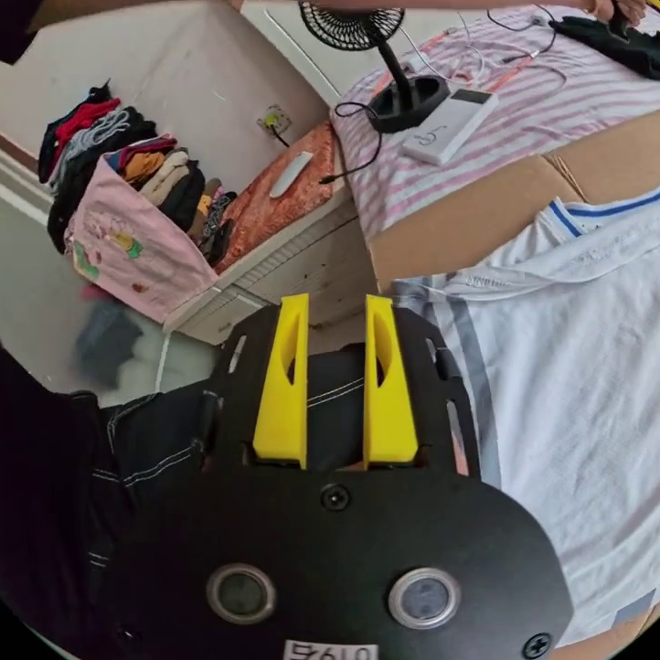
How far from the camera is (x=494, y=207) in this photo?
0.229 metres

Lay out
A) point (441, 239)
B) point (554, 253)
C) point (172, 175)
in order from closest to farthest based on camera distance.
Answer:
1. point (554, 253)
2. point (441, 239)
3. point (172, 175)

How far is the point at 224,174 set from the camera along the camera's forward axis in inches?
37.61

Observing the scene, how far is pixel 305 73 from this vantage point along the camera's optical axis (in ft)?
1.683

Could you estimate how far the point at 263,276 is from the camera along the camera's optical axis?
0.853 m

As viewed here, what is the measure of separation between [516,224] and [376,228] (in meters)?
0.198

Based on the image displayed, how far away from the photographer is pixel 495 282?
0.201 meters

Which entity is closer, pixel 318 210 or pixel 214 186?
pixel 318 210

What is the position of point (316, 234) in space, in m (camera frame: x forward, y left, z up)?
(0.686, 0.038, 0.267)

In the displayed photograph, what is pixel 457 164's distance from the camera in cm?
28.9

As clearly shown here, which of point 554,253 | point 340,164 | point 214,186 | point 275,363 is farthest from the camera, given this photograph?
point 214,186

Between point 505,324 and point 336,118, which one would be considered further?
point 336,118

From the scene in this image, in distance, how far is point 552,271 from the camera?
0.553 feet

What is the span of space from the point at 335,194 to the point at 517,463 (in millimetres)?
558

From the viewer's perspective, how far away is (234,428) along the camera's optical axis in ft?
0.220

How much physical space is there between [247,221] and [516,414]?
0.819m

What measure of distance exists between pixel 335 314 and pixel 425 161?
80.9 centimetres

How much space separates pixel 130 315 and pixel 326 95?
1389 mm

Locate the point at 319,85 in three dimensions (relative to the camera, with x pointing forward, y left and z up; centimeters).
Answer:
(54.5, 3.6, 72.2)

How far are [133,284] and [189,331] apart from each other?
37.1cm

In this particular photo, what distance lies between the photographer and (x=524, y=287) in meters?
0.184

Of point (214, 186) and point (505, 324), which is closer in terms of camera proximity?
point (505, 324)

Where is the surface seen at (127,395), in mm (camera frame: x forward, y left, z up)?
(1101, 1073, -373)
